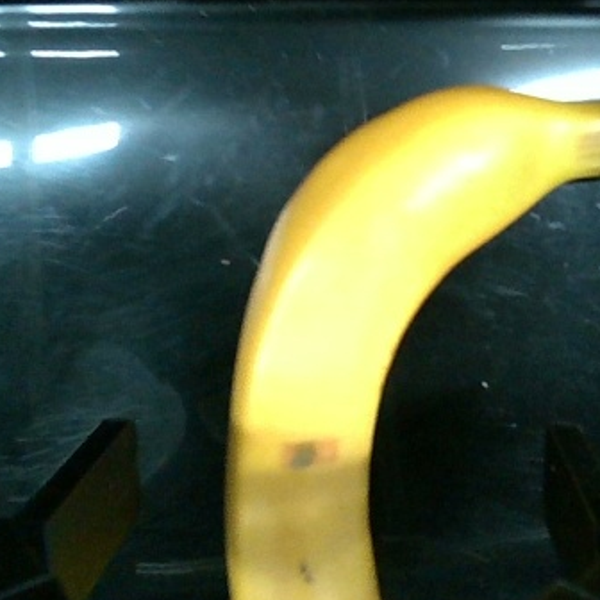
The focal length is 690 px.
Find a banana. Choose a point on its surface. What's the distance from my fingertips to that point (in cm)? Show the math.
Where the fingertips would meet: pixel (340, 462), depth ≈ 16.4 cm
Banana: pixel (343, 300), depth ≈ 14.4 cm
Forward = object depth - fingertip depth = 14.4 - 16.4 = -2.0 cm
Right of the fingertips ≈ 0.2 cm
Down from the fingertips ≈ -4.1 cm
Straight-line distance = sqrt(forward^2 + right^2 + down^2) = sqrt((-2.0)^2 + 0.2^2 + (-4.1)^2) = 4.6 cm
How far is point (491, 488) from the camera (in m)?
0.19
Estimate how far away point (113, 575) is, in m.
0.18
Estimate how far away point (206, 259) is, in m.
0.18
